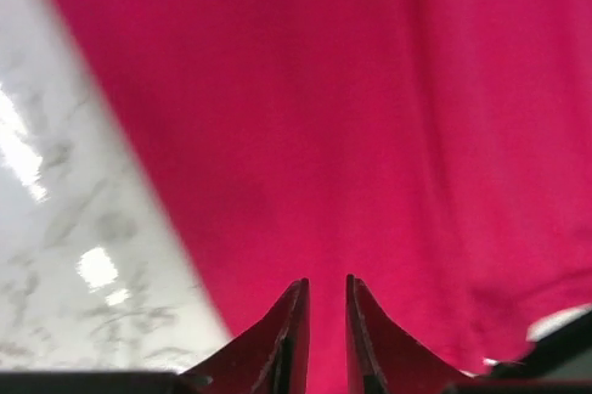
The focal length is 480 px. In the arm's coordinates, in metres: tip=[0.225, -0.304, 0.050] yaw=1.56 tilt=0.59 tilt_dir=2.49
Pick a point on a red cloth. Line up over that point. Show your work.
Red cloth: at (392, 111)
Going straight down, the gripper lands at: (283, 236)
Error right in the image ≈ 0.046 m
Error up in the image ≈ 0.045 m
Image right, in the arm's axes = (cos(yaw), sin(yaw)) = (cos(1.56), sin(1.56)) = (0.011, 1.000)
Image up, in the arm's axes = (-sin(yaw), cos(yaw)) = (-1.000, 0.011)
Move = error right * image right + error up * image up = 0.046 * (0.011, 1.000) + 0.045 * (-1.000, 0.011) = (-0.044, 0.046) m
Target = tip + move = (0.225, -0.304) + (-0.044, 0.046) = (0.181, -0.258) m
Distance to move = sqrt((-0.044)^2 + 0.046^2) = 0.064 m
Lined up already (within 0.02 m)? 0.064 >= 0.02, so no
